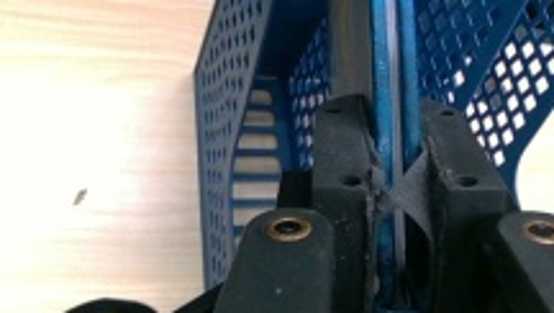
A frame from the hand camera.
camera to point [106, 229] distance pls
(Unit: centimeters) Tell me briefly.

44.5 cm from the camera.

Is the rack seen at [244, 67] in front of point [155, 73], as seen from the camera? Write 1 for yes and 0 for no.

1

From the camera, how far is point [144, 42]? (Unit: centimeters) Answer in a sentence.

It's roughly 52.6 cm from the lens.

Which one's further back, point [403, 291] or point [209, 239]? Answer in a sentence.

Point [209, 239] sits farther back.

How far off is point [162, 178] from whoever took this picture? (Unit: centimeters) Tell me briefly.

Approximately 47.5 cm.

